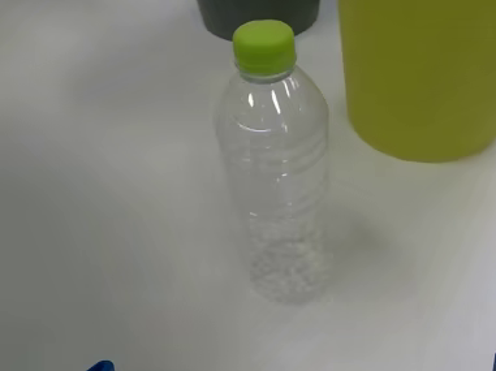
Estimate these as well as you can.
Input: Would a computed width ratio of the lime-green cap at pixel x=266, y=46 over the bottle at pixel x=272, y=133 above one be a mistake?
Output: Yes.
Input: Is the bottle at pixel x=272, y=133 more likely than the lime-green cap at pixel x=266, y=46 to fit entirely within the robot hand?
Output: No.
